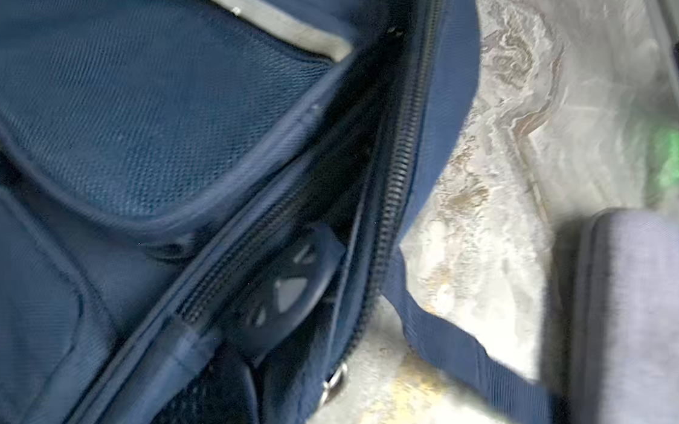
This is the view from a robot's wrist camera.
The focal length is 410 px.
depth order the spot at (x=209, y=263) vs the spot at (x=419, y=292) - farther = the spot at (x=419, y=292)
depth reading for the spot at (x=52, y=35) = 17 cm
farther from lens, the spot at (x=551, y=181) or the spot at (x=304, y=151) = the spot at (x=551, y=181)
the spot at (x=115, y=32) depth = 17 cm
